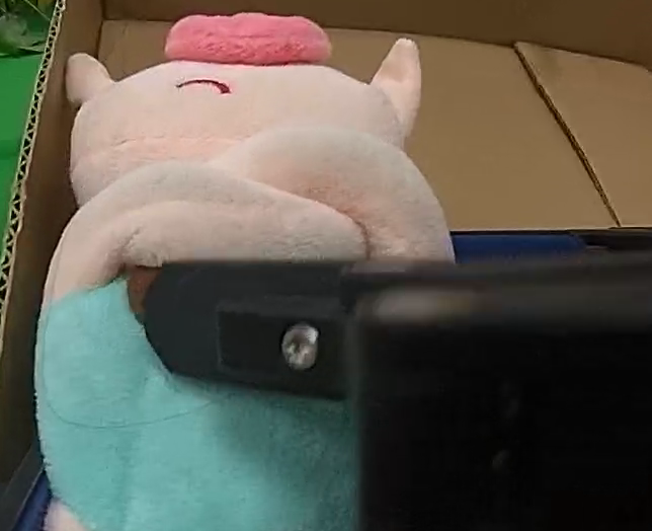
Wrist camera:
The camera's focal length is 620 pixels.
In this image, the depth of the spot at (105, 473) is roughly 9.2 centimeters.
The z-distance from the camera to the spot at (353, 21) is 36.9 centimeters.
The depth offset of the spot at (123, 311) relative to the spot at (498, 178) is -21.4 centimeters.
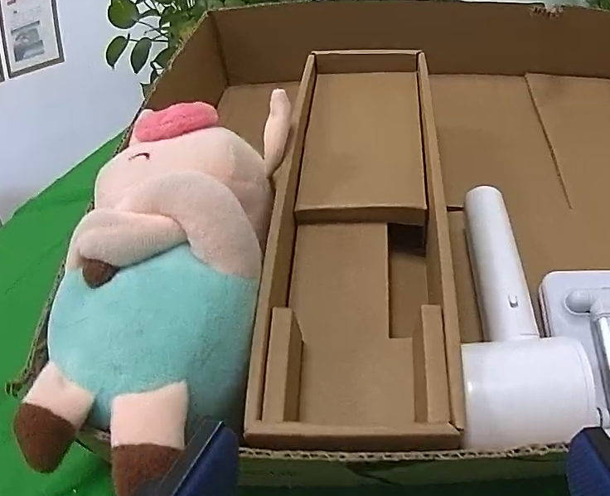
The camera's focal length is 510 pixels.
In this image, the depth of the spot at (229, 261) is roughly 20.3 centimeters.
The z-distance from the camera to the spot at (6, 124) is 139.6 centimeters.
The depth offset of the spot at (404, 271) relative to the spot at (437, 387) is 9.5 centimeters.
